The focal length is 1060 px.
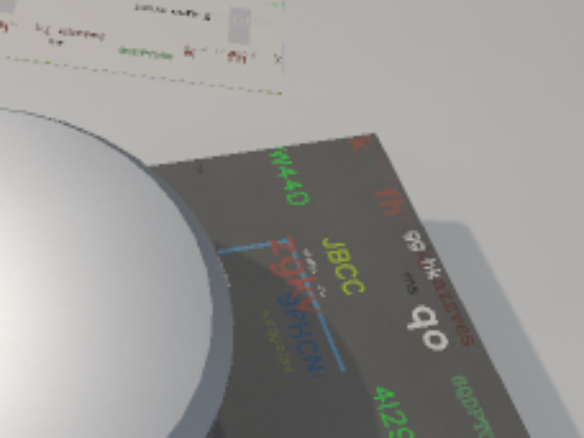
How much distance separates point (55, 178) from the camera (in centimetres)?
17.1

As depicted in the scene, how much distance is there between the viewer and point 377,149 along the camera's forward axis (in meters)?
0.239

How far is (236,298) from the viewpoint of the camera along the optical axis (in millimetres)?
207

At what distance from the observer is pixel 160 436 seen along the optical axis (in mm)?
147

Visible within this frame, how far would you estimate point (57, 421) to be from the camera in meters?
0.145

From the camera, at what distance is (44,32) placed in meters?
0.284
